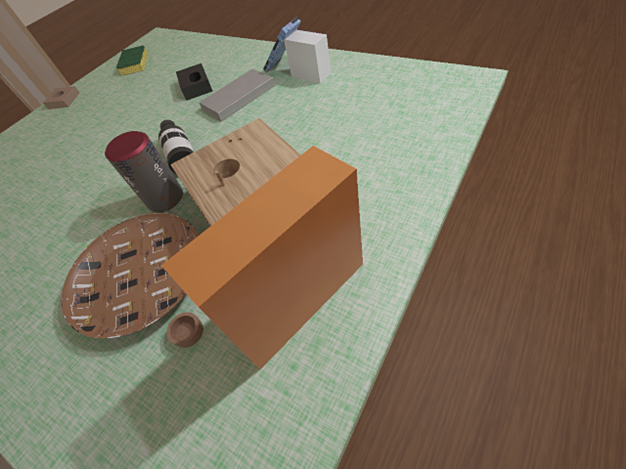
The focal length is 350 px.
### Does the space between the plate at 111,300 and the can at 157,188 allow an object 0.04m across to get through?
Nope

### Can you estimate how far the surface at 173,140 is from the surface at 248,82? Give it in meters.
0.24

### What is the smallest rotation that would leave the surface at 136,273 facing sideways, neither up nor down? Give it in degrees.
90

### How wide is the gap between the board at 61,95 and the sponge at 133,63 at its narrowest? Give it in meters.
0.11

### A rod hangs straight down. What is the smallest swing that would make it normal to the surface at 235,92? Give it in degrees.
0

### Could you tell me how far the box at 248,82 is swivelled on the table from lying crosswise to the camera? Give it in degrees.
45

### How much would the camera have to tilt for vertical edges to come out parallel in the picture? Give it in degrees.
53

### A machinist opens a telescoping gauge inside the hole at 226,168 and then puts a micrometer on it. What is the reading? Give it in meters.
0.04

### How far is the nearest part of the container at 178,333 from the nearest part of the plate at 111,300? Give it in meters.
0.01

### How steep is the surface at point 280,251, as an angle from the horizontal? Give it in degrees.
90

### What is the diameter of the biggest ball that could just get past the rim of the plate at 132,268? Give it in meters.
0.20

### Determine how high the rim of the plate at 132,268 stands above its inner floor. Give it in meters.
0.02

